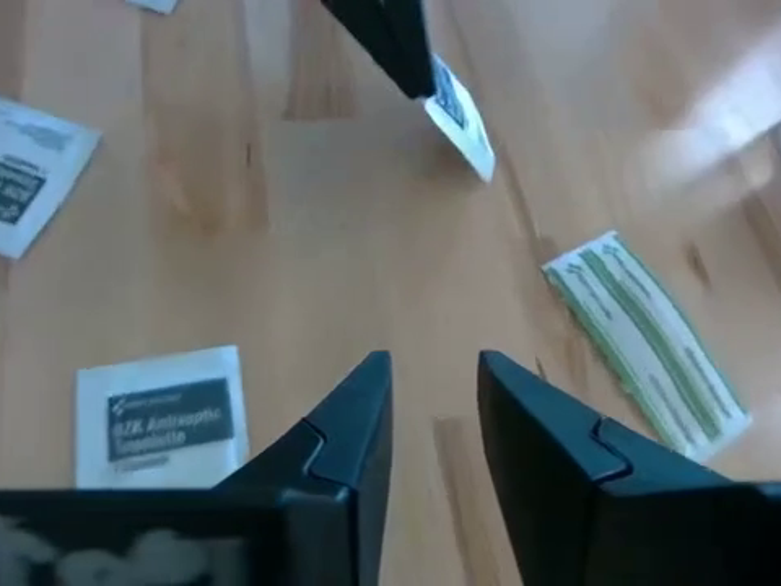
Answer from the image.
> Which way is the small printed packet located at x=25, y=152 from the hand, and how far along each of the hand's axes in mm? Return JSON. Count right and down and forward as positive.
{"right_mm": -145, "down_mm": -36, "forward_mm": 99}
> How far does the hand need to go straight ahead to be even with the greenish strip located at x=650, y=331 in mm? Return JSON.
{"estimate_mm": 89}
> What's the lateral misalignment of the greenish strip located at x=650, y=331 relative to the jaws in mm? Return JSON. Count right as positive.
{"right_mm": 88}
